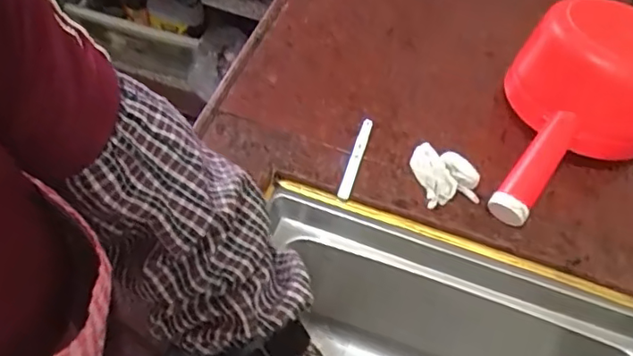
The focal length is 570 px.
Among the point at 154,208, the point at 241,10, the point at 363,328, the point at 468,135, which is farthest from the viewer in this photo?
the point at 241,10

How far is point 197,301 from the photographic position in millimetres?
356

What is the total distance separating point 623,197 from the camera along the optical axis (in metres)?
0.606

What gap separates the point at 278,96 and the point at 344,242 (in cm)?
19.0

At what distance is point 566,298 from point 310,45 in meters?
0.412

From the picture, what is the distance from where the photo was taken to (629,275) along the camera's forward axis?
0.536 m

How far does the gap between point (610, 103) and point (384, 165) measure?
222 millimetres

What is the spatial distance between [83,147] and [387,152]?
36.7 centimetres

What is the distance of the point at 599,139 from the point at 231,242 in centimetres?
39.1

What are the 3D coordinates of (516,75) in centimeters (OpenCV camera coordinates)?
(22.6, -11.6, 64.5)

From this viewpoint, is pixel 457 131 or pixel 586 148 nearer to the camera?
pixel 586 148

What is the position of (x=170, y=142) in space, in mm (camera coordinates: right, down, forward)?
(-84, -20, 326)

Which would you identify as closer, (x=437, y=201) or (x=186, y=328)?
(x=186, y=328)

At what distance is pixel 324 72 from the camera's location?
681 mm

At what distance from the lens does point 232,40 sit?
5.742 ft

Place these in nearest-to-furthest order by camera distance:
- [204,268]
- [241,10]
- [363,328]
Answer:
[204,268], [363,328], [241,10]

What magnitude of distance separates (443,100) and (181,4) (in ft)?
3.604

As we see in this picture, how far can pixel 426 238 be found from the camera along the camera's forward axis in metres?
0.556

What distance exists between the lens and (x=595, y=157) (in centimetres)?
57.7

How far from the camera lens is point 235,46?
1.755m

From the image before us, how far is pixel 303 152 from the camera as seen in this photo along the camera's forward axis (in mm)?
595

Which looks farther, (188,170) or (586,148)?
(586,148)

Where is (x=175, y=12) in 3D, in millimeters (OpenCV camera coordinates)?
(-389, -458, 1574)
